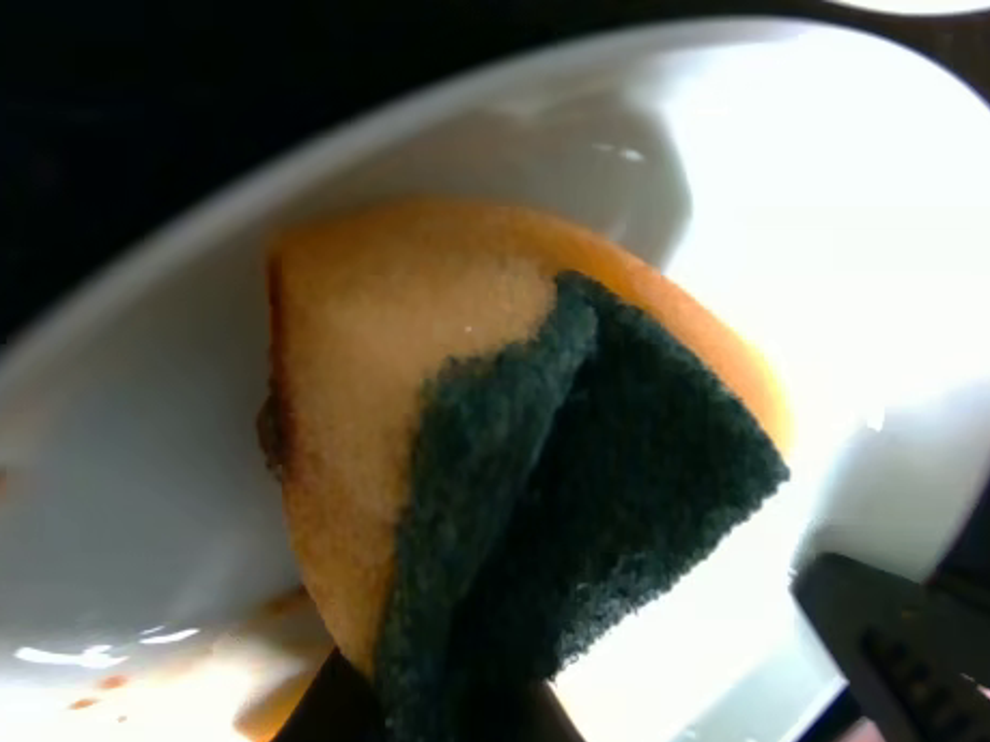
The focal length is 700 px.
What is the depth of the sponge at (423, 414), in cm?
7.9
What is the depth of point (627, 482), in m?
0.078
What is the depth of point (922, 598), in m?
0.134
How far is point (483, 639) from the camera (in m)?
0.074
